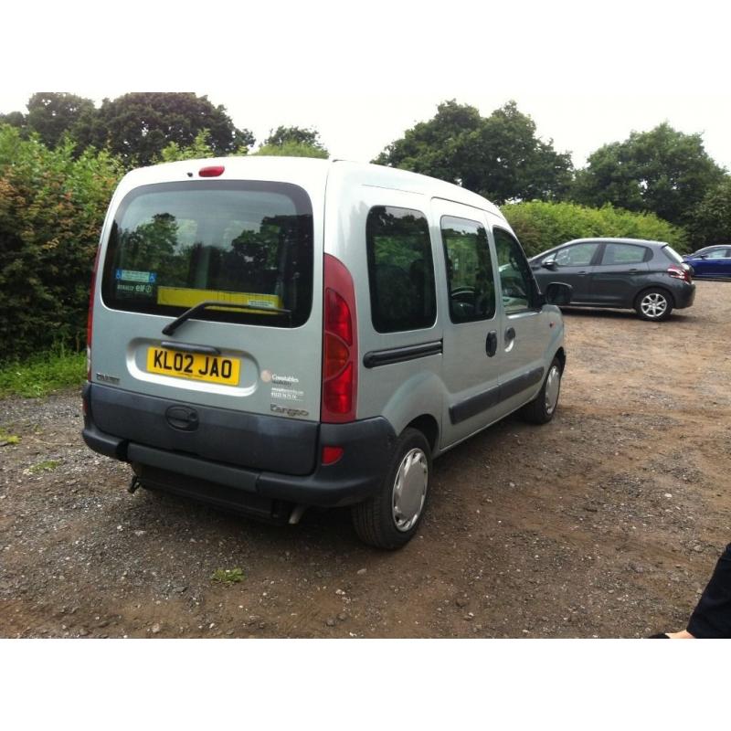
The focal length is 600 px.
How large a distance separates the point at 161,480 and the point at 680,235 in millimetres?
33395

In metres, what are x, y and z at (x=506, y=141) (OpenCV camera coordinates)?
(9.96, -15.82, 42.59)

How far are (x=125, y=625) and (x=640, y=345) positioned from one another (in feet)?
29.8

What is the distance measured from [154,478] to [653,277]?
11353 mm

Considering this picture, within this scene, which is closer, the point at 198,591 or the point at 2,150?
the point at 198,591

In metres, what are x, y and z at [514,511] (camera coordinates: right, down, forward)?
(0.93, 0.91, 3.77)

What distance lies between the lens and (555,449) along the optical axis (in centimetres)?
491

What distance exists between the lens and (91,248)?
631 cm

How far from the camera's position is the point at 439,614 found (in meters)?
2.70

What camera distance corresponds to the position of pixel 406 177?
10.4 ft

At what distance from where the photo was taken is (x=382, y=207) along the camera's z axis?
288cm

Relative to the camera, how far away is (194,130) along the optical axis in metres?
36.4

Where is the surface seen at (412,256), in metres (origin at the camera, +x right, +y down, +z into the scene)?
(0.24, -0.56, 3.07)

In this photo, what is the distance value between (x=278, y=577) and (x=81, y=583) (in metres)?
0.90

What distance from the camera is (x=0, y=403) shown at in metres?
5.32

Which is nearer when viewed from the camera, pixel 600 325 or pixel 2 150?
pixel 2 150

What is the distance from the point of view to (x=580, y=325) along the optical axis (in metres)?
11.5

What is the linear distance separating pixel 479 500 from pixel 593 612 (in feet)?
4.00

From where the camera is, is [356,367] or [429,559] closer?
[356,367]

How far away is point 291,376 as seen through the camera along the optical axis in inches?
103

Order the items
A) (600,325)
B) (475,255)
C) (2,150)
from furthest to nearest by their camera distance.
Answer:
(600,325), (2,150), (475,255)

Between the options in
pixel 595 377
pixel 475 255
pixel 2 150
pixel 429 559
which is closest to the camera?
pixel 429 559

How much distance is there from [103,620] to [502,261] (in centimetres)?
319
